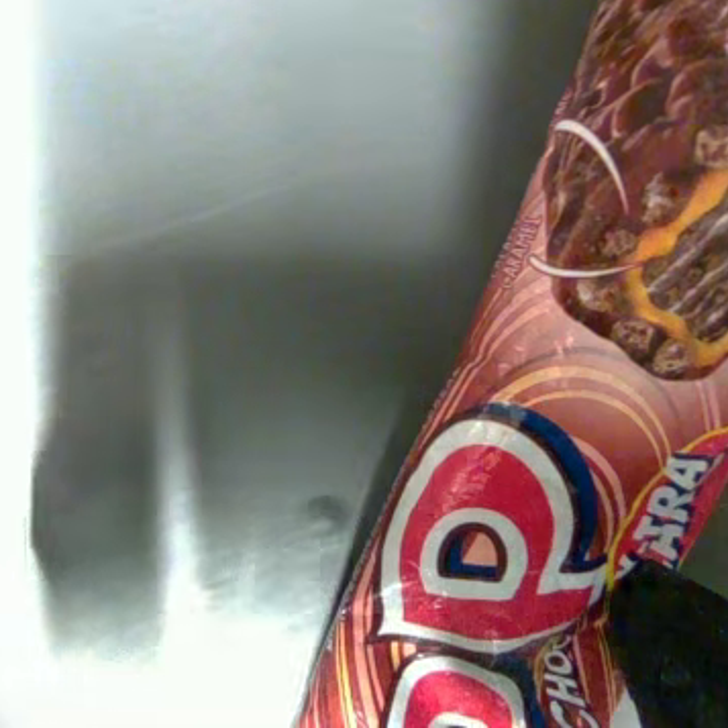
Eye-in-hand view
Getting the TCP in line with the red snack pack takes 1.3 inches right and 1.0 inches up.
